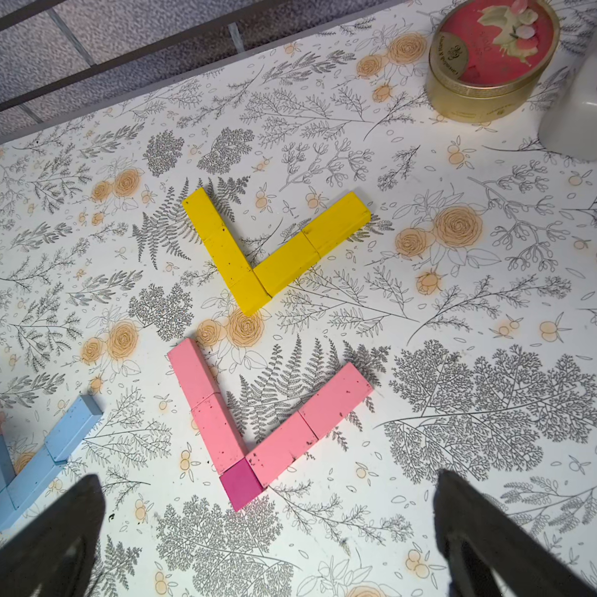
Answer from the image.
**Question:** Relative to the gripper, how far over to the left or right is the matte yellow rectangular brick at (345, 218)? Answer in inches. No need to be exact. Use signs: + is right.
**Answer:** 3

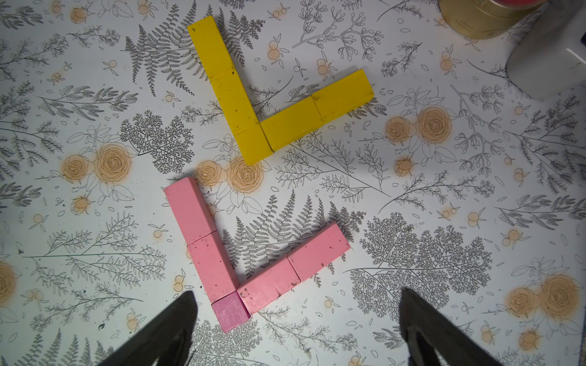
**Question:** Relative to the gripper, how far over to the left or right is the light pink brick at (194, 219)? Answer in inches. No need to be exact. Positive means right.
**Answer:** -4

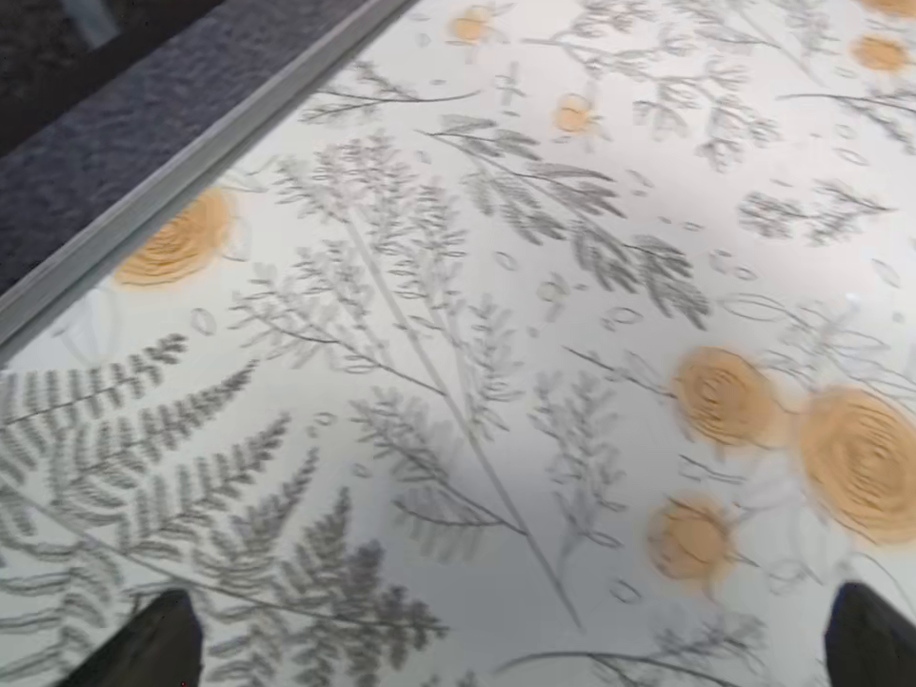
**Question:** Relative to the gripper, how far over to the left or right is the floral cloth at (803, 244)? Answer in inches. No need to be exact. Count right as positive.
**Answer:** 4

